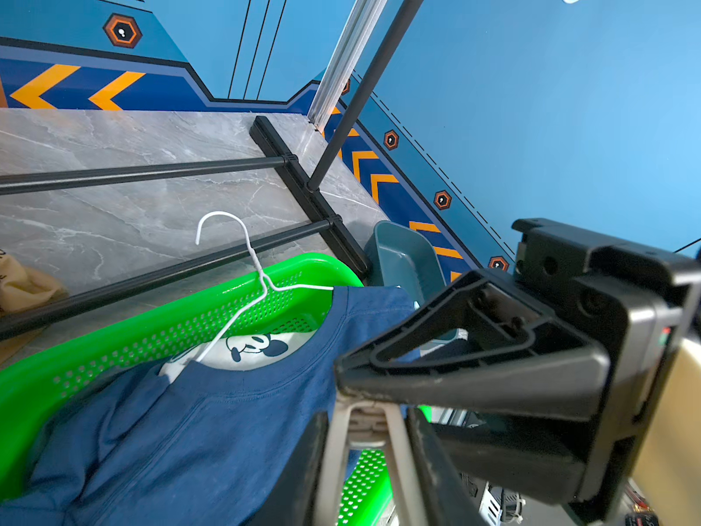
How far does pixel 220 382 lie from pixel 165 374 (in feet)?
0.144

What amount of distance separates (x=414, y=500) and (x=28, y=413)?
1.005 ft

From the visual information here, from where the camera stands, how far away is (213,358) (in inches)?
11.69

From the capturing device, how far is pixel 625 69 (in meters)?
0.449

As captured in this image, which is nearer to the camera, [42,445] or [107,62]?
[42,445]

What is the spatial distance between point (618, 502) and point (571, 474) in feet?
0.077

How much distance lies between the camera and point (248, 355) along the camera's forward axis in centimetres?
32.1

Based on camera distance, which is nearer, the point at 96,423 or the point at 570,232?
the point at 570,232

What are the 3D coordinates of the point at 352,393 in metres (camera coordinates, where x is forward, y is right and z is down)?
(0.095, 0.001, 0.039)

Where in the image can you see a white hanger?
(263,275)

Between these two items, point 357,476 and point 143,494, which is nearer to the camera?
point 143,494

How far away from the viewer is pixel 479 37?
22.11 inches

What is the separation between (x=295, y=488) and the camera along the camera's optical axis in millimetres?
65

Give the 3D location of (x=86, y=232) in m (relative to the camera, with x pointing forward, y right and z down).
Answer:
(0.385, -0.323, -0.035)

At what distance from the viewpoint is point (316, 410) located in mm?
301

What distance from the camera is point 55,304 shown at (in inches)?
12.09

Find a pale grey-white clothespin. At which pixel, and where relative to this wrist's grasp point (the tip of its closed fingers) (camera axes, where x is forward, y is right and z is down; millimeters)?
(363, 437), offset (-2, -2, 3)

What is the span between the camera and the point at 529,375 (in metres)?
0.083

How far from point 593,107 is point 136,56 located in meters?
0.768
